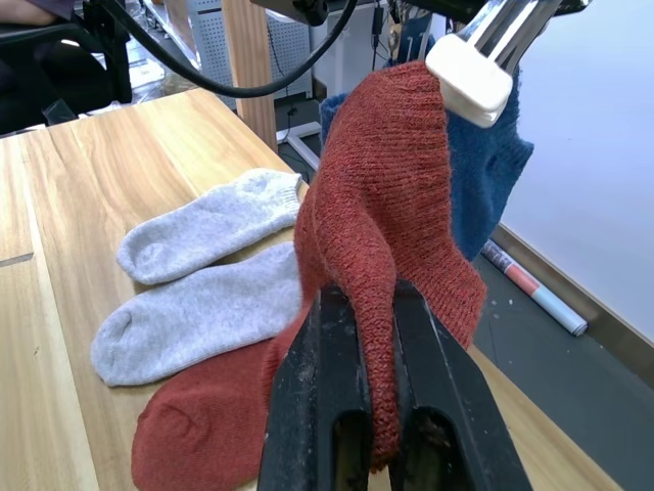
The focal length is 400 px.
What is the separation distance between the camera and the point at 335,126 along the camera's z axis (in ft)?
0.364

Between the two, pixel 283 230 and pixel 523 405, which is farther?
pixel 283 230

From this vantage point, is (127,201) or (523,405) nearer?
(523,405)

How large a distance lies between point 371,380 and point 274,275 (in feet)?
0.917

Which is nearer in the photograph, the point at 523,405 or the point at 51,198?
the point at 523,405

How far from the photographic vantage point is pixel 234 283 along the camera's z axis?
1.088 ft

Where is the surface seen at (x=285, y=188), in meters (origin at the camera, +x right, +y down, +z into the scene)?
(-0.044, -0.056, 0.414)

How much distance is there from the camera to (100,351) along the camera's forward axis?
0.924ft

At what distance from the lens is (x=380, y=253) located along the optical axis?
0.086 meters

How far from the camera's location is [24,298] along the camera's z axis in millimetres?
325

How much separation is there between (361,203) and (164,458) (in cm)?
21.9

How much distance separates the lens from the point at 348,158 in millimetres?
101

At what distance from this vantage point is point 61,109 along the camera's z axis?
41.87 inches

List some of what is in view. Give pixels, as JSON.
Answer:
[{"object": "white-tipped clip", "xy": [469, 72]}]

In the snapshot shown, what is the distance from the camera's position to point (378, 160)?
0.328ft

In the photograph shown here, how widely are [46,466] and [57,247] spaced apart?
20.0 centimetres

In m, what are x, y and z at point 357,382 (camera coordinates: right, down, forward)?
(0.004, 0.021, 0.060)
